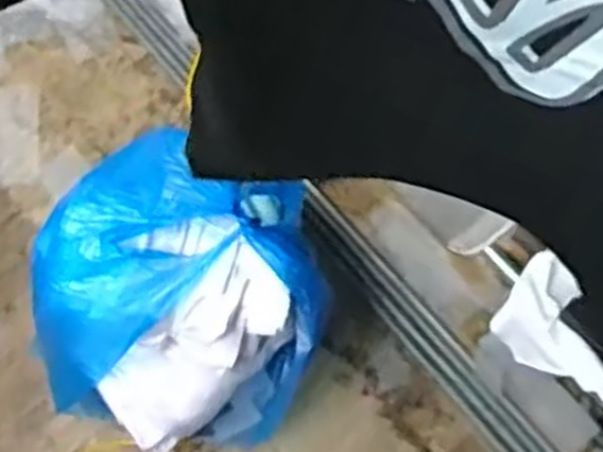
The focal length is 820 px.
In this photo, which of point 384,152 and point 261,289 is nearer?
point 384,152

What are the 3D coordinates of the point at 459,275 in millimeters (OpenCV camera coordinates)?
(322, 101, 1705)

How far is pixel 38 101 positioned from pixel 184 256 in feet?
2.615

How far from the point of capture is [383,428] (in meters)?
1.583

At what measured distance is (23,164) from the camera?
5.910ft

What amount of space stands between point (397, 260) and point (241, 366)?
0.435 meters

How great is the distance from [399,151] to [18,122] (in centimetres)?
134.4

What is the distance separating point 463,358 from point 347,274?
27.9 centimetres

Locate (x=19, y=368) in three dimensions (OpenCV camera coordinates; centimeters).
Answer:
(-54.9, 27.8, 158.8)

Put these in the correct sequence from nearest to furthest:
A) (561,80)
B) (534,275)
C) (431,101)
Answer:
(561,80) → (431,101) → (534,275)

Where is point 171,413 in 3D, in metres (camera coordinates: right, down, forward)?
(-0.223, 0.321, 1.411)

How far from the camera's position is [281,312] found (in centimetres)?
131.4

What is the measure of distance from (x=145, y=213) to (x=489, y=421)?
0.771 meters

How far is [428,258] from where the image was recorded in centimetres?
172.0

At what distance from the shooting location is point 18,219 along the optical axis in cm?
174.3

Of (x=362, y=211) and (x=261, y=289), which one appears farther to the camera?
(x=362, y=211)

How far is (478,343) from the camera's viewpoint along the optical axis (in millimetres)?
1648

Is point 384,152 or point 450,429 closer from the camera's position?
point 384,152

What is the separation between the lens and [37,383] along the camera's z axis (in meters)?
1.575

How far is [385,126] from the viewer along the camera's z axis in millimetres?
721

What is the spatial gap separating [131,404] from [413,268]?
64.6cm

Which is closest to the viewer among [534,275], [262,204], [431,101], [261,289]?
[431,101]

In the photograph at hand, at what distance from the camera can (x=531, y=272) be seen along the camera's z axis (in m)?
0.838
